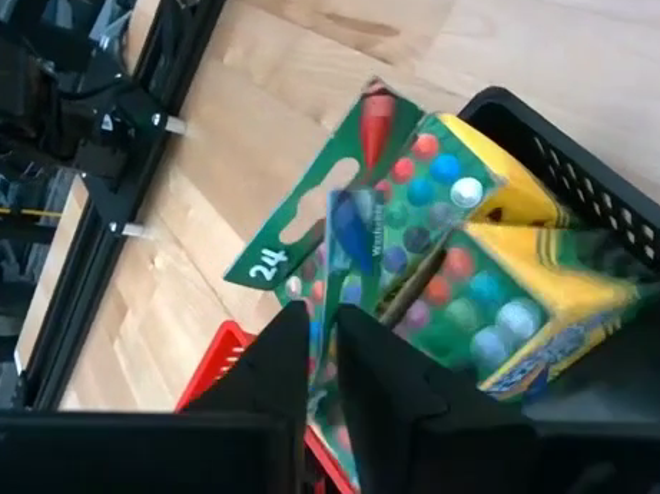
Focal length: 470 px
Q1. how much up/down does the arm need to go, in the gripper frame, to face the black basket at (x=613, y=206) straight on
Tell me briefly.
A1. Roughly 0.020 m up.

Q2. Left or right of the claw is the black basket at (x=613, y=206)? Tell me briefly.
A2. My answer: right.

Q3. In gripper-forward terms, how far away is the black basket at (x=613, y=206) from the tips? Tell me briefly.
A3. The black basket at (x=613, y=206) is 0.028 m ahead.

